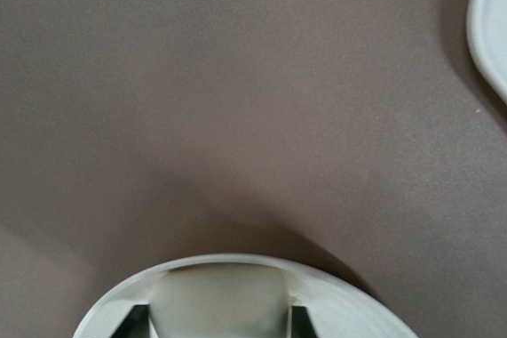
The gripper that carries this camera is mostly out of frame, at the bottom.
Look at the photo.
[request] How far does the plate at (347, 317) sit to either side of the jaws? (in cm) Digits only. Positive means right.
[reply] 6
